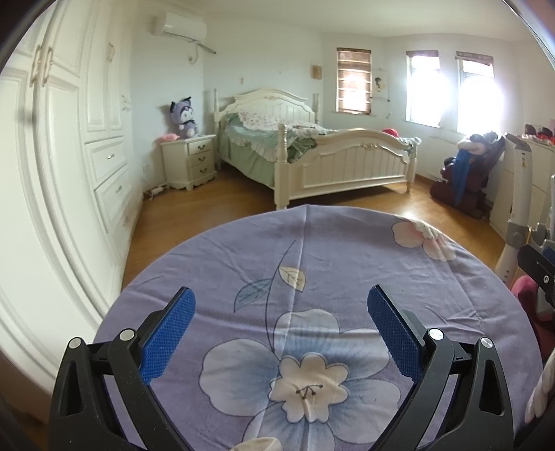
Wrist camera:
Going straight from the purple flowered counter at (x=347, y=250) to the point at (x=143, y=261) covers 129.4cm.
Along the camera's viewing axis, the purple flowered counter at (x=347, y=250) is 30.7cm out.
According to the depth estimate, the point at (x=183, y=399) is 12.0cm from the camera.
